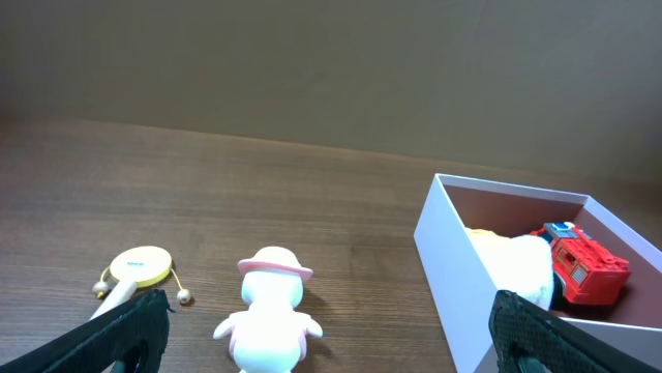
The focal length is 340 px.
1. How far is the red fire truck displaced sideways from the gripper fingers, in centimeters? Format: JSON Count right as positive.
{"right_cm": 24.4}
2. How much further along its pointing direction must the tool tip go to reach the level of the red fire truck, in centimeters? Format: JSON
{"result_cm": 17.2}
